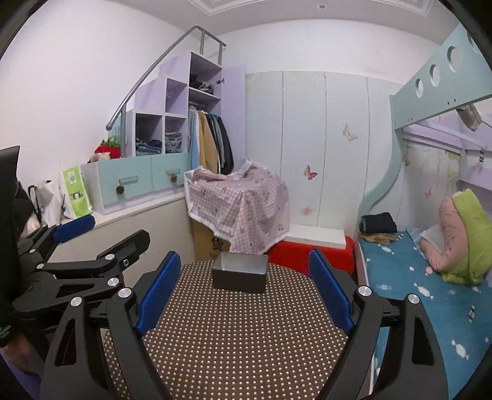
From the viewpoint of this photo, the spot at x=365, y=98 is 1224 millimetres away.
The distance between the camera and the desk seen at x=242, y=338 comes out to 324 millimetres.
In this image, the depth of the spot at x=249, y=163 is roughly 1717 millimetres.
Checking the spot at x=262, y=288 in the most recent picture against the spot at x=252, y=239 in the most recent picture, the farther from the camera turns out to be the spot at x=252, y=239 in the most recent picture.
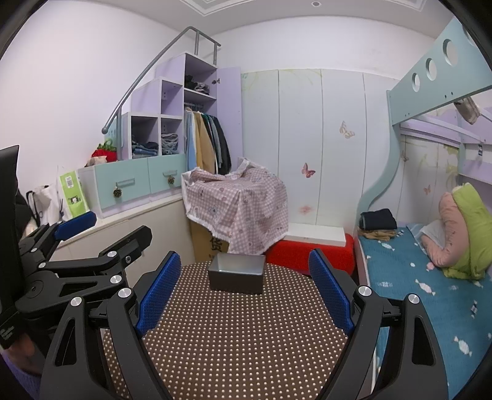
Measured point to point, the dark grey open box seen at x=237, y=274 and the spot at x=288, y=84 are 1703 millimetres apart.
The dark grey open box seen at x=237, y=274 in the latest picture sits 454 millimetres from the camera.
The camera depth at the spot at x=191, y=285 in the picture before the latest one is 498 millimetres.
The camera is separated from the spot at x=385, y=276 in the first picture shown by 834 millimetres.
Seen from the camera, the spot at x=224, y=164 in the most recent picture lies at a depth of 1731 millimetres.
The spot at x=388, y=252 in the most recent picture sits 1015 millimetres from the camera.
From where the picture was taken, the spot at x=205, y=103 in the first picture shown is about 1745 millimetres away.
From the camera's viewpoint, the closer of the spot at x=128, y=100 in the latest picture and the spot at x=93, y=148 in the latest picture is the spot at x=93, y=148 in the latest picture.
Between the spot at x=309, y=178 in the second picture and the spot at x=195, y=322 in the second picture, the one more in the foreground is the spot at x=195, y=322 in the second picture.
